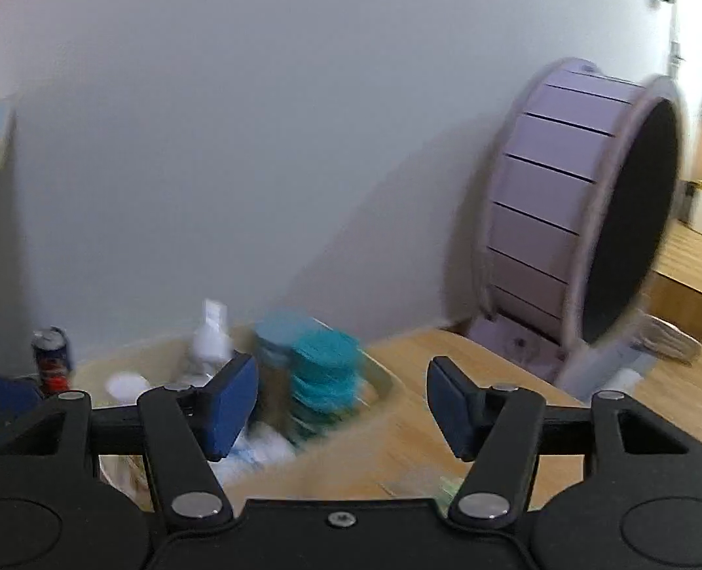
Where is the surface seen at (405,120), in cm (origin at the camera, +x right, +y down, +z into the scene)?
(12.2, -36.0, 103.1)

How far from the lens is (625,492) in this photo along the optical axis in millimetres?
57

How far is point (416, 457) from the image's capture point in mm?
354

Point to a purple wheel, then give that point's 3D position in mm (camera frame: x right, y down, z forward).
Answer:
(564, 207), at (455, -158, 962)

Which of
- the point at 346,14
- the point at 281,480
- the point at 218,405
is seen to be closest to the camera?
the point at 218,405

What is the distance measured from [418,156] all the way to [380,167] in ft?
0.382

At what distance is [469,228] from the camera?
4.366ft

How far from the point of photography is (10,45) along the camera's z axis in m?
0.514

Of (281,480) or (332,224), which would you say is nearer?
(281,480)

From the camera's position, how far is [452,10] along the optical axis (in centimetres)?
97.3

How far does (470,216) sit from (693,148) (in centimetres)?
241.4

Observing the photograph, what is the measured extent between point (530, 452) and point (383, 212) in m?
1.049

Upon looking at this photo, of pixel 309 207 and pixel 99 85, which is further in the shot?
pixel 309 207

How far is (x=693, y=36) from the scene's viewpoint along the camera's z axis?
206.1 centimetres

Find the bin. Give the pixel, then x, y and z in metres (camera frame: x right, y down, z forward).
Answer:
[381, 377], at (0.021, 0.064, 0.335)

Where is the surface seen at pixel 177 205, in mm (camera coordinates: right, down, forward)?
(-301, -134, 802)

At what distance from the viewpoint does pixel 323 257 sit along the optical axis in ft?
3.457

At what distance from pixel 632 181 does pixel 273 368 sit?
1.569m

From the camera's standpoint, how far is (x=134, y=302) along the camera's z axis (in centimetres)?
82.7
